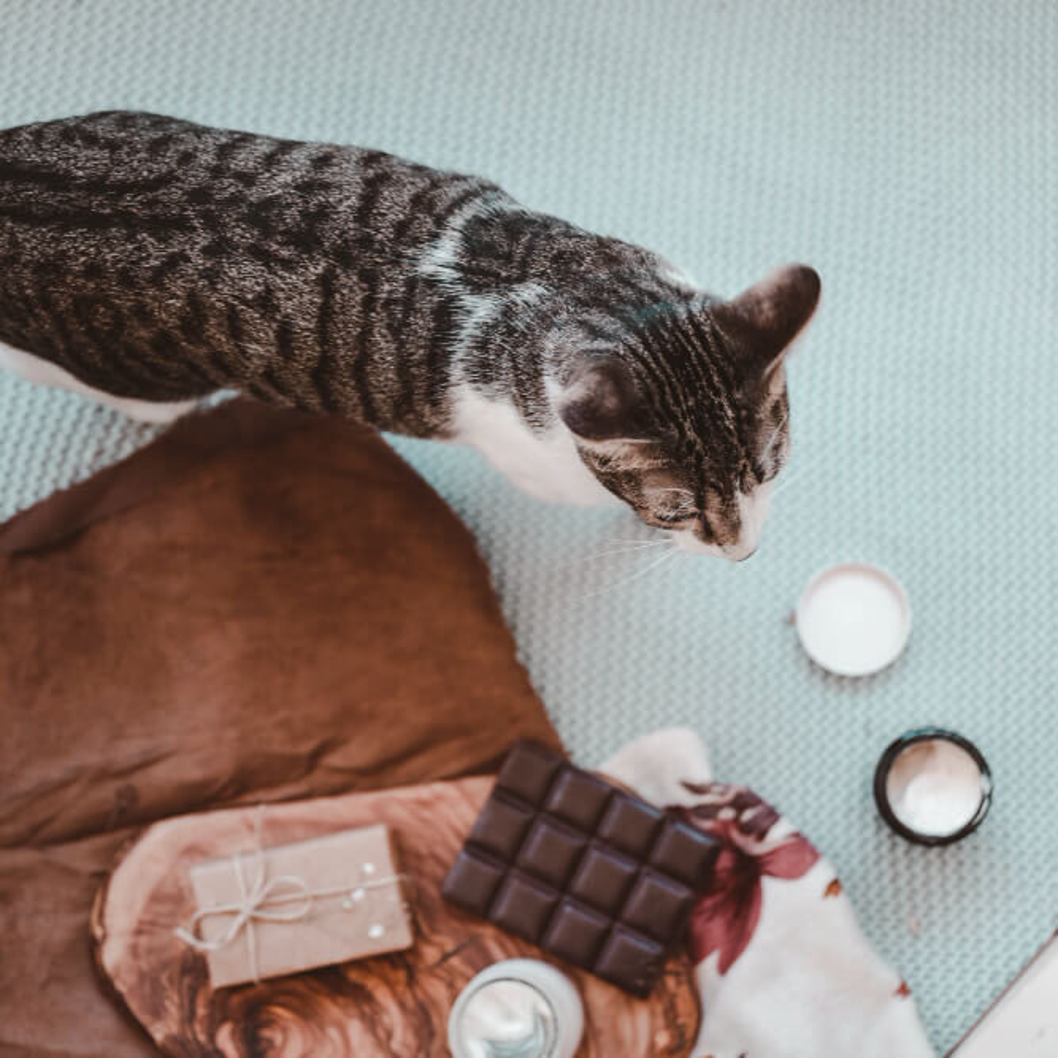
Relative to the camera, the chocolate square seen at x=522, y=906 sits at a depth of 80.2 cm.
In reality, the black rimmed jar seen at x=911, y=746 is 5.5 cm wide.
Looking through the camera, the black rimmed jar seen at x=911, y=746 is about 82.8 cm away.
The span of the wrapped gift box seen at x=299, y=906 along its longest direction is 10.2 cm.
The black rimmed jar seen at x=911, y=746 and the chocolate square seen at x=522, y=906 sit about 19.5 cm from each other.
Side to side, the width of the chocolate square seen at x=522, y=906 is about 3.0 cm.
